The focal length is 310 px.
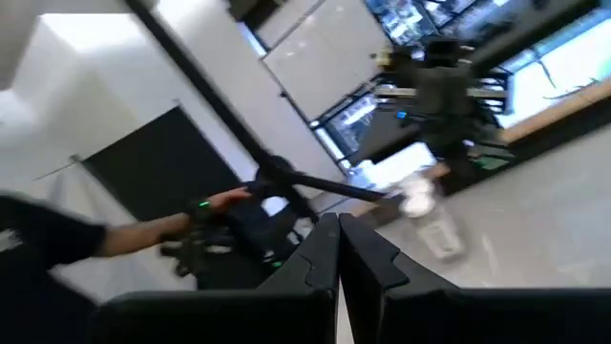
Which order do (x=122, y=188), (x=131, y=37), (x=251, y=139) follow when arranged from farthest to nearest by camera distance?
(x=131, y=37), (x=122, y=188), (x=251, y=139)

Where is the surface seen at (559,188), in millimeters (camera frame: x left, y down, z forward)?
(-375, 24, 460)

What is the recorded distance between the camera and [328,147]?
3571 mm

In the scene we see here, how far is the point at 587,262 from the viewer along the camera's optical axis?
347 millimetres

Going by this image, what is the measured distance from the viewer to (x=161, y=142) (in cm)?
239.9

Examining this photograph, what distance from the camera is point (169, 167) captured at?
2.367 metres

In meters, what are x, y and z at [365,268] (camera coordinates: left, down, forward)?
(-0.012, 0.021, 0.069)

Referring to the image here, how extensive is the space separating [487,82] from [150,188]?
94.15 inches

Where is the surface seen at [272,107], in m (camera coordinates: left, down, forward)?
(0.429, -0.749, 3.555)

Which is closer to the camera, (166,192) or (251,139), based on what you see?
(251,139)

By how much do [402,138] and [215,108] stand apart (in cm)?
58.9

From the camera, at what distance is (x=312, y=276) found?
6.2 centimetres

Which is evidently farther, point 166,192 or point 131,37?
point 131,37

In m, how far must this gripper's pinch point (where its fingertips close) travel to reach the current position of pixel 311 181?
0.626

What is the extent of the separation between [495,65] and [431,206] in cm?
55.2

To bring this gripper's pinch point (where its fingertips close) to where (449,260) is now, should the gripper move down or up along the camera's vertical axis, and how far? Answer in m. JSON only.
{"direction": "down", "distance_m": 0.120}

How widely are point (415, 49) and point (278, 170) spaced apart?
1.293 feet

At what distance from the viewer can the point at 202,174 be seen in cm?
240.9

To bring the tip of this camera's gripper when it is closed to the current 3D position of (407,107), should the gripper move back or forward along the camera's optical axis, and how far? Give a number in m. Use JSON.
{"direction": "forward", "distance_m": 0.332}

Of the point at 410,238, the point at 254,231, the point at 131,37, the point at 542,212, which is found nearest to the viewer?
the point at 542,212

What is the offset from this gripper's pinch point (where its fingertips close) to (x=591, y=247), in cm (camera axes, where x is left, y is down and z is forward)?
(-31.9, 6.8, 25.0)

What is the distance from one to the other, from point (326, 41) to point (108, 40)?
6.687ft

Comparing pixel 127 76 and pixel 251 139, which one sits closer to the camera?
pixel 251 139

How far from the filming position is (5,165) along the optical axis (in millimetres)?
2371

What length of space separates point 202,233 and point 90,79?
100.59 inches

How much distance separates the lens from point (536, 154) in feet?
1.828

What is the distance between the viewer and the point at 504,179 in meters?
0.565
